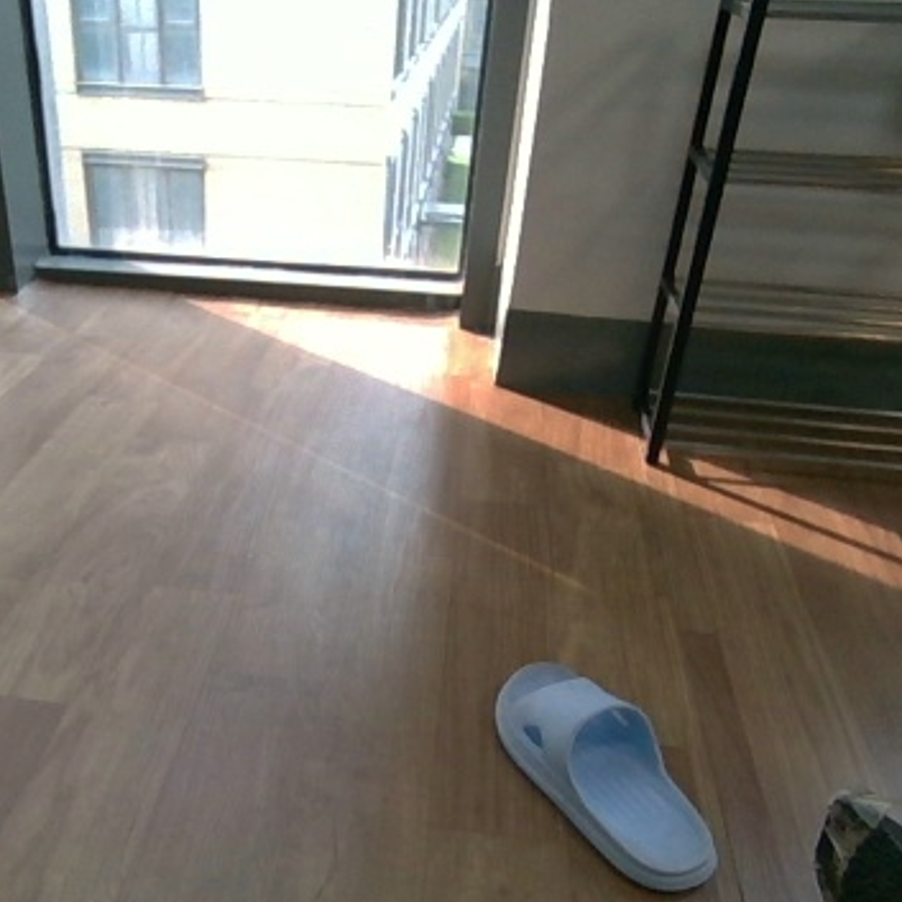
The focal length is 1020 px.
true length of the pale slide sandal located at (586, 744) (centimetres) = 24
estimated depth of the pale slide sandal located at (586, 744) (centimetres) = 84
